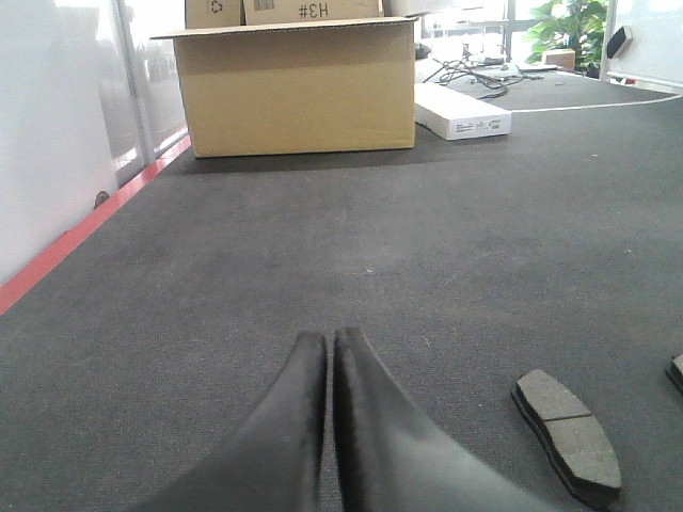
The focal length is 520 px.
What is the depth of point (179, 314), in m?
0.509
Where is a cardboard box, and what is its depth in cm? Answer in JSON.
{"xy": [318, 85], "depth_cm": 103.6}
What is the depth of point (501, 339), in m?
0.436
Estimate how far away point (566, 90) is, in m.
1.653
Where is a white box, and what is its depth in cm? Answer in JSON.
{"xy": [456, 116], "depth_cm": 110.5}
